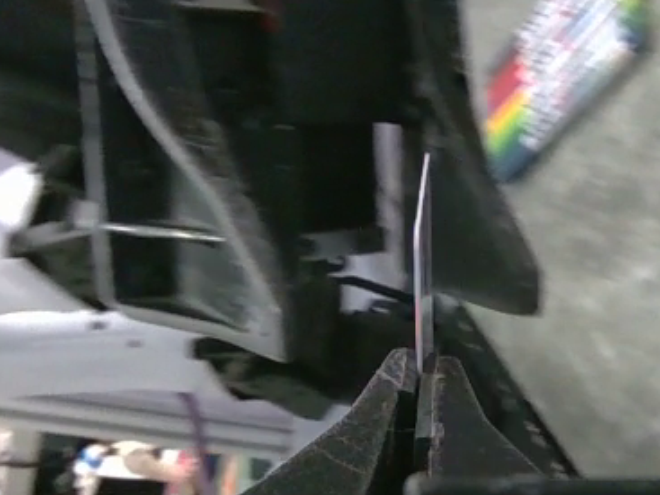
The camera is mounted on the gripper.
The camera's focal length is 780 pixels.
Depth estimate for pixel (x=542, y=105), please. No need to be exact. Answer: 448 millimetres or so.
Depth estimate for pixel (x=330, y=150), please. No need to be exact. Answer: 261 millimetres or so.
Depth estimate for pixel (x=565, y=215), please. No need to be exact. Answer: 417 millimetres or so.
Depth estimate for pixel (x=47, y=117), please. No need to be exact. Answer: 301 millimetres or so.
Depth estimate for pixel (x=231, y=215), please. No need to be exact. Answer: 185 millimetres or so.
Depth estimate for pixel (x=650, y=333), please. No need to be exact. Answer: 324 millimetres or so.
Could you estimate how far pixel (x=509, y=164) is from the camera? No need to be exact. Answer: 477 millimetres from the camera.
